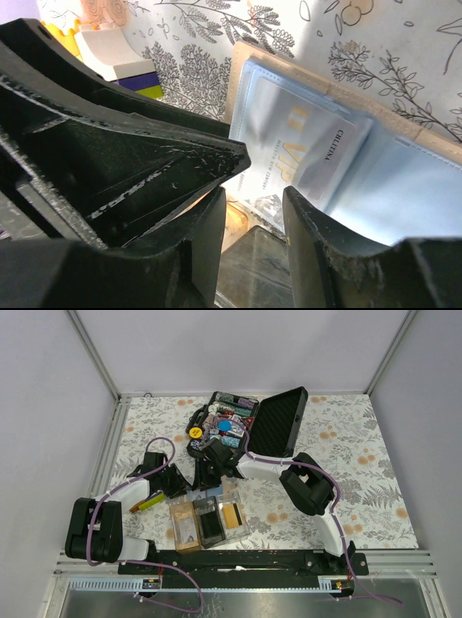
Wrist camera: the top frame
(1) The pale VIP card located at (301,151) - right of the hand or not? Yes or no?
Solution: yes
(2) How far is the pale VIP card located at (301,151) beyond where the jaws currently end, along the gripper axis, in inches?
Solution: 0.6
